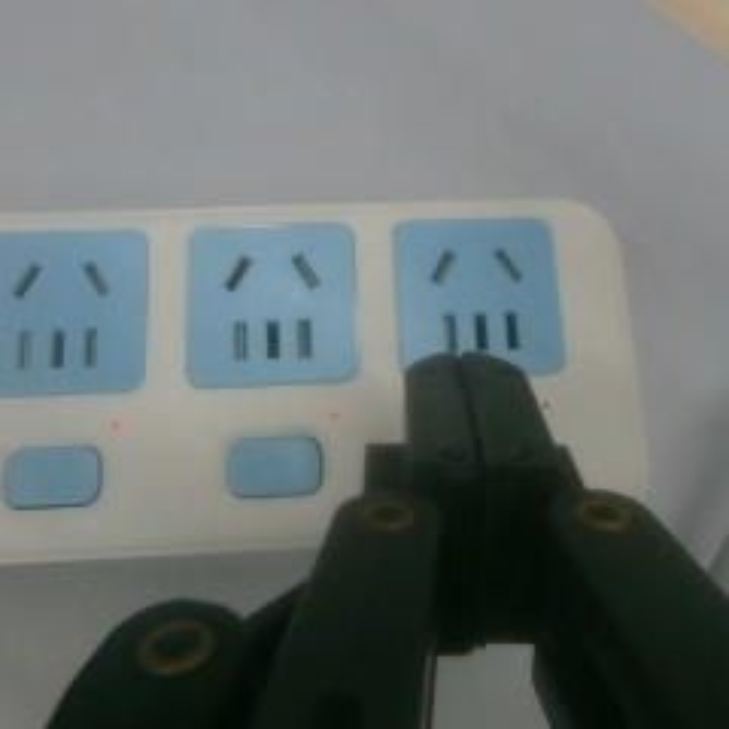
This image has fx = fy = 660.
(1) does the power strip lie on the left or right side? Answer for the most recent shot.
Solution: left
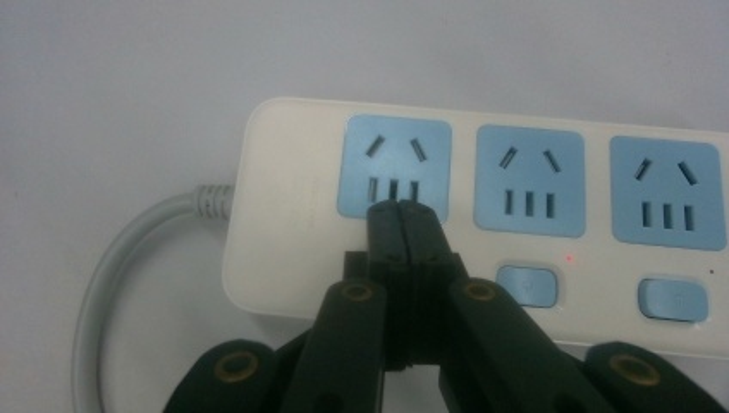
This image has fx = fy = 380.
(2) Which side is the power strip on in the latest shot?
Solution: right
